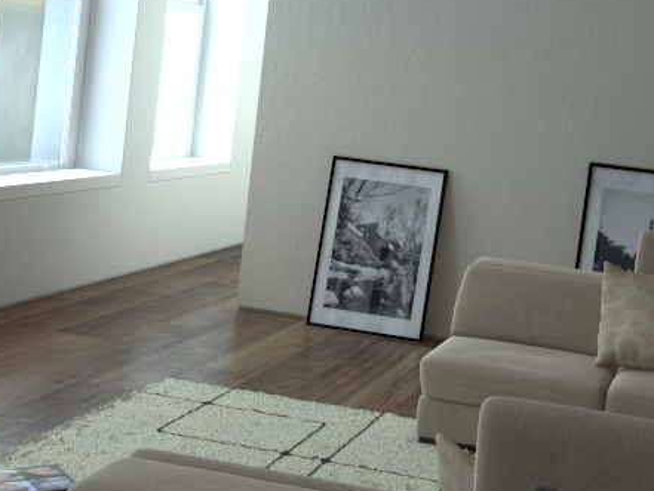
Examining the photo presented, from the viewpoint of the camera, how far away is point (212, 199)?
395 inches

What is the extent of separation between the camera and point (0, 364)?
6.28m

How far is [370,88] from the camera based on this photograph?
7703 mm

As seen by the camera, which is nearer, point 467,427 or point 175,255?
point 467,427

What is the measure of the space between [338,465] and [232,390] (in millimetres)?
1075

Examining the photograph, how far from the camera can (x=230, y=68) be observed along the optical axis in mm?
10172

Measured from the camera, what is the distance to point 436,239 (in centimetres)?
758

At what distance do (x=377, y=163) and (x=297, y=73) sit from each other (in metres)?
0.73

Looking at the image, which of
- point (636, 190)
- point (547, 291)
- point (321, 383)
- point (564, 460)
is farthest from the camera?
point (636, 190)

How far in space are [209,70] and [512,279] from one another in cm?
485

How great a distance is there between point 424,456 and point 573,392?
65 cm

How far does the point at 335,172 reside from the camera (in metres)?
7.79

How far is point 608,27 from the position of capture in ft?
23.7

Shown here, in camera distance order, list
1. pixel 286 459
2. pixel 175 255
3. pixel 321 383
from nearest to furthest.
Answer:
1. pixel 286 459
2. pixel 321 383
3. pixel 175 255

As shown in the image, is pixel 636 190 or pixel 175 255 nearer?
pixel 636 190

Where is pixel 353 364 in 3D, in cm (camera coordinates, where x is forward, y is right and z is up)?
(690, 14, -61)

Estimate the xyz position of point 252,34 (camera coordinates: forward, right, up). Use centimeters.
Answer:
(1028, -58, 164)

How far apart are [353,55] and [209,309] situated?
1.73 meters

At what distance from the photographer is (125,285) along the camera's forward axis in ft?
27.8

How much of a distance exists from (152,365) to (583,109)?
2758 mm

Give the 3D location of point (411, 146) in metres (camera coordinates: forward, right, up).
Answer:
(7.66, 0.49, 0.58)

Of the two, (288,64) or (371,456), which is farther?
(288,64)

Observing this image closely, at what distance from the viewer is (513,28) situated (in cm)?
739
